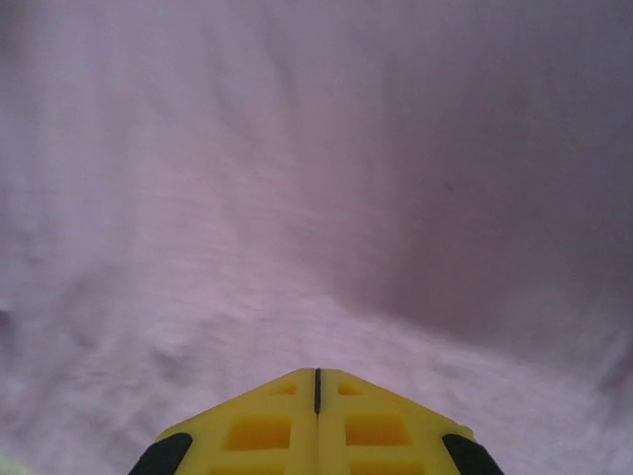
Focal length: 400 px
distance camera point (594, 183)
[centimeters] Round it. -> 8 cm.
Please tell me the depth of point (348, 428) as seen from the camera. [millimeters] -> 71 mm.
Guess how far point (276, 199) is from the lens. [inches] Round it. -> 5 in.
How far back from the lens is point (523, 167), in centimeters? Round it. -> 9 cm.
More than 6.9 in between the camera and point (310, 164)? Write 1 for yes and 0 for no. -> 0
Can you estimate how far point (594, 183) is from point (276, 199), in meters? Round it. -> 0.08 m.
